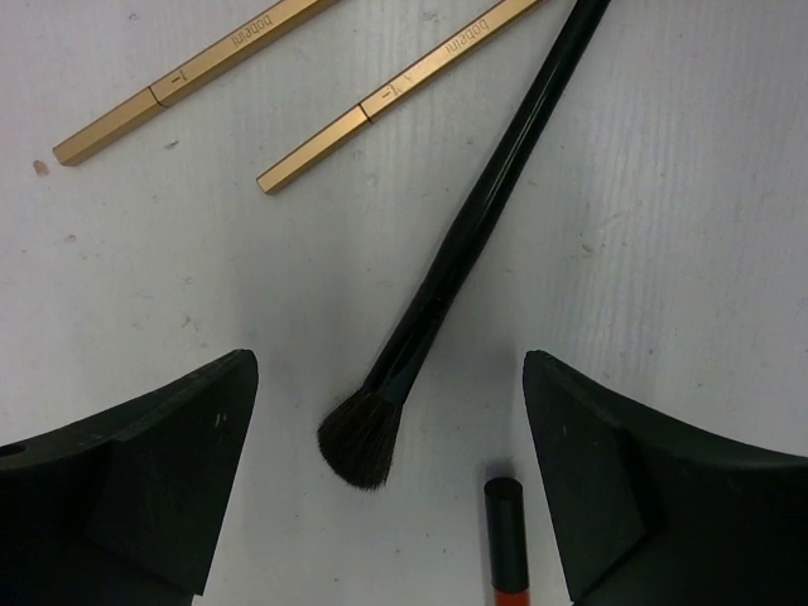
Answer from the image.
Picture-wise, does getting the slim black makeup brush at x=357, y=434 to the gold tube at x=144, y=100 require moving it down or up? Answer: up
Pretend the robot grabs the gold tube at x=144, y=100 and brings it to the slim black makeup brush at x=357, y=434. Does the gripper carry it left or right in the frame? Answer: right
